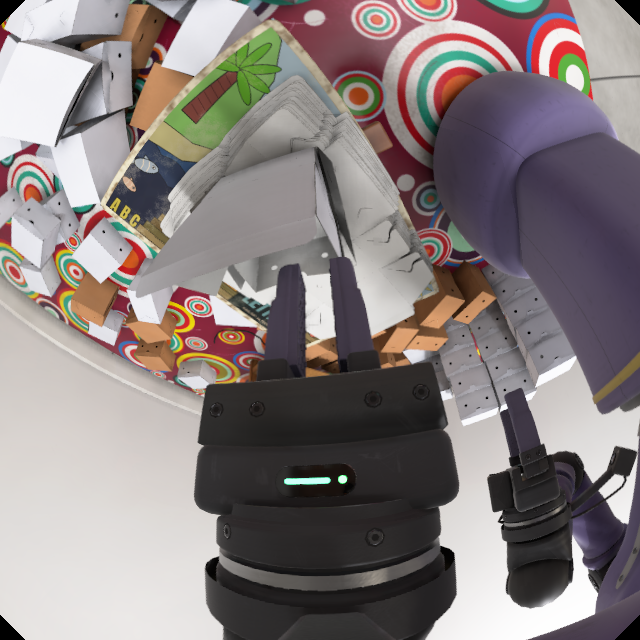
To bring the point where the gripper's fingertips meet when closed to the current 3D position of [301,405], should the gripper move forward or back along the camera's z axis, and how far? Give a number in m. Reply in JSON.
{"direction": "back", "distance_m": 0.061}

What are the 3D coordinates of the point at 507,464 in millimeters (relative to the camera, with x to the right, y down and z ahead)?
(893, 688, 888)

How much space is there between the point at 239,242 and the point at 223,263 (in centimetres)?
1.3

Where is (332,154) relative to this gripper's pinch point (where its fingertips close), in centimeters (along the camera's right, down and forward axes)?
(1.5, -16.0, 12.2)

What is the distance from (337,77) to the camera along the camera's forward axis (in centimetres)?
30.7

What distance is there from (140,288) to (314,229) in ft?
0.348

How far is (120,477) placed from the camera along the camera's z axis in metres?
0.747

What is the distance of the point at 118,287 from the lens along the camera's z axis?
25.17 inches

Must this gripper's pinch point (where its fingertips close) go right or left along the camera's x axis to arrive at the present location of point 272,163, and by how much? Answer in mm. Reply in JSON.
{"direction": "left", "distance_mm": 47}

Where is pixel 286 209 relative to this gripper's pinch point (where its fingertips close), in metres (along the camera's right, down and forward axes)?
(-0.016, -0.035, 0.001)

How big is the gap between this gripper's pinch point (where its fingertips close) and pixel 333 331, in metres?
0.377

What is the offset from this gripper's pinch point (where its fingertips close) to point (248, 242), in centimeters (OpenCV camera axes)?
(-3.2, -1.3, -1.2)

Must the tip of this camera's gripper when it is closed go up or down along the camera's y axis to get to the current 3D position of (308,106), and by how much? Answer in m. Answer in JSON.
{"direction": "up", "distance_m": 0.201}

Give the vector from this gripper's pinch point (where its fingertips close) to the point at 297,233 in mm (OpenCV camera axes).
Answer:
(-8, -15, -18)

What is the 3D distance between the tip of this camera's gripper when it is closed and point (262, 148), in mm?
208

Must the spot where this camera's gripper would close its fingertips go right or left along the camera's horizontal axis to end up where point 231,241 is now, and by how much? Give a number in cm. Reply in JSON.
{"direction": "left", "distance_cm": 4.2}

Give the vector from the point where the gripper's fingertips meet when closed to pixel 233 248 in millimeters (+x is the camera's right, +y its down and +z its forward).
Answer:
(-40, -11, -11)

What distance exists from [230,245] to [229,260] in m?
0.011

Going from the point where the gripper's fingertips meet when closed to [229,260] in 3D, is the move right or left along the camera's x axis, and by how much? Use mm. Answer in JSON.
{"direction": "left", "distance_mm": 40}

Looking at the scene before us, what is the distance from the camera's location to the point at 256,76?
185mm
